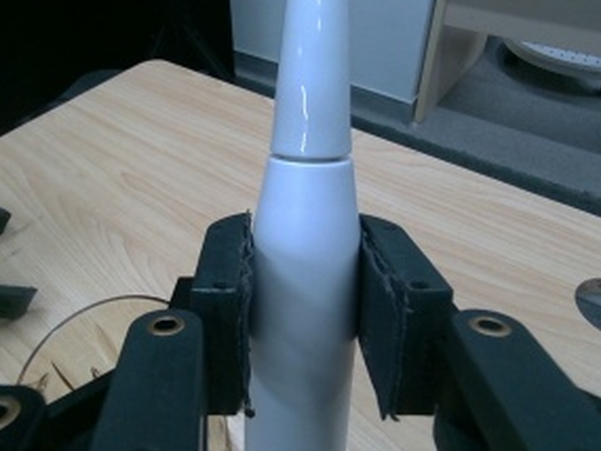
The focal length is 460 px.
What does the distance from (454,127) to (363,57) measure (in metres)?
0.363

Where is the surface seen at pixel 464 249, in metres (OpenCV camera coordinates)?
(0.122, 0.018, 0.354)

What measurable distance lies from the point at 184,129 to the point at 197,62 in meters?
1.128

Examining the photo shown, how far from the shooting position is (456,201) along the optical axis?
391 mm

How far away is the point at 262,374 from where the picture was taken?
96 millimetres

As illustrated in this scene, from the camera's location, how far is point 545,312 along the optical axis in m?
0.315

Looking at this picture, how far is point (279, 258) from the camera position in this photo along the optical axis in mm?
88

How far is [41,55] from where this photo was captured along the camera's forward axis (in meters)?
1.401

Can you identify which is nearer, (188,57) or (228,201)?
(228,201)

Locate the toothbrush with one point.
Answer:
[308, 245]

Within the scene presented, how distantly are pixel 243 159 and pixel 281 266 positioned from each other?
352 millimetres

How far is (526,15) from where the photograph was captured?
1.178 meters

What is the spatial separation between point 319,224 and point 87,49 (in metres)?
1.733

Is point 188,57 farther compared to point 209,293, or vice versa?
point 188,57

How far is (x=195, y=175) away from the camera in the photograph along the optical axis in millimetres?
413

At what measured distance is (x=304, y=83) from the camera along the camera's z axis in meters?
0.083

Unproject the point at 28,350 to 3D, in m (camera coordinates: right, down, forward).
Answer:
(-0.179, 0.083, 0.288)

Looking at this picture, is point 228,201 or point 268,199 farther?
point 228,201
